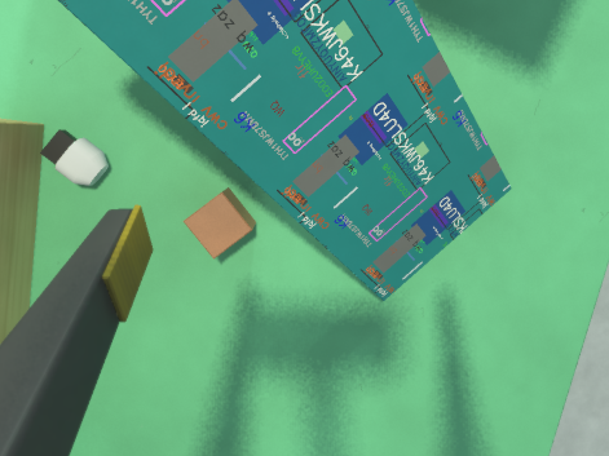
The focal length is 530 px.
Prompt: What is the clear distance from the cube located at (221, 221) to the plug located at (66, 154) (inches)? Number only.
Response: 1.9

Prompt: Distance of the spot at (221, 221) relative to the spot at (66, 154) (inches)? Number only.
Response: 3.2

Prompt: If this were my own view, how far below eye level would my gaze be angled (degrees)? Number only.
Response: 80

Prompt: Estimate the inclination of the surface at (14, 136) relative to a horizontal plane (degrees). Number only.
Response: 90

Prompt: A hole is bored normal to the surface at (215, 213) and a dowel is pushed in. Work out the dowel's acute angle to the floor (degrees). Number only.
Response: 90

